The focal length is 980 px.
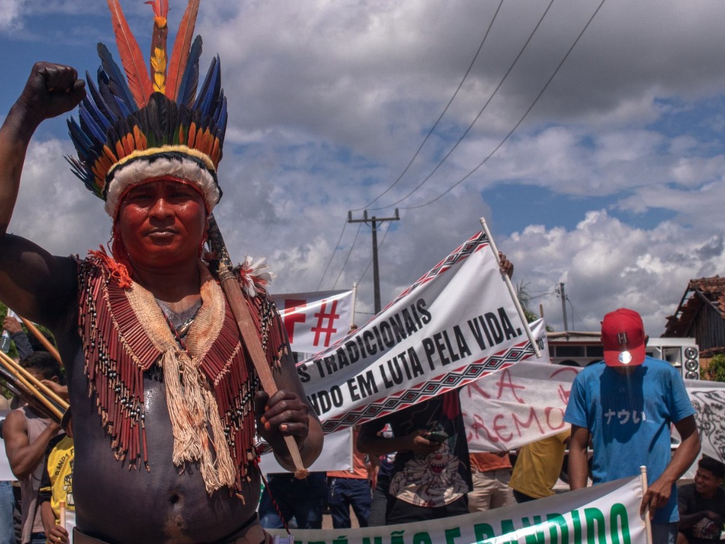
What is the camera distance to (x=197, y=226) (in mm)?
2863

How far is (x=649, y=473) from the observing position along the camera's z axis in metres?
5.26

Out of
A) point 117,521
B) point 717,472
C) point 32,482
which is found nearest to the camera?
point 117,521

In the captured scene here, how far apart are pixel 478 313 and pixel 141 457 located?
3814 mm

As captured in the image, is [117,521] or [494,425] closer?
[117,521]

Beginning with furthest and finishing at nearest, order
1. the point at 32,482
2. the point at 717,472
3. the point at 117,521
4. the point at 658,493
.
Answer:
the point at 717,472 → the point at 32,482 → the point at 658,493 → the point at 117,521

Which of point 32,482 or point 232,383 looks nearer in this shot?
point 232,383

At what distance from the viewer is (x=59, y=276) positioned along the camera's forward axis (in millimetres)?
2714

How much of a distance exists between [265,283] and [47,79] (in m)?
0.93

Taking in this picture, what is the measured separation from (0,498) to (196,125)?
5.37m

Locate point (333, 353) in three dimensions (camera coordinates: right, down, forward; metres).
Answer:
(-0.18, 0.52, 6.24)

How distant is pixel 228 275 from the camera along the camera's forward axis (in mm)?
2898

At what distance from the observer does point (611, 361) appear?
5.32 metres

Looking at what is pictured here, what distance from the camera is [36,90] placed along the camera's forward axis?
2.55 m

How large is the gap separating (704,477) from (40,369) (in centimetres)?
593

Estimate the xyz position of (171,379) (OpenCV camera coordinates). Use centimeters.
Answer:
(-52, 29, 267)

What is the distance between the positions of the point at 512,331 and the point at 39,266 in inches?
155

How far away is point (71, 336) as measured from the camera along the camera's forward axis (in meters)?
2.76

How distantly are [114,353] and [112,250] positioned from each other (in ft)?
1.41

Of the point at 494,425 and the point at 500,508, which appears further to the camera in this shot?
the point at 494,425

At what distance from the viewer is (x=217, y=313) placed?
2.88m

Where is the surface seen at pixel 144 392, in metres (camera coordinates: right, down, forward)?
(-0.59, 0.33, 2.67)

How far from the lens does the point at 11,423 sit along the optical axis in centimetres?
599
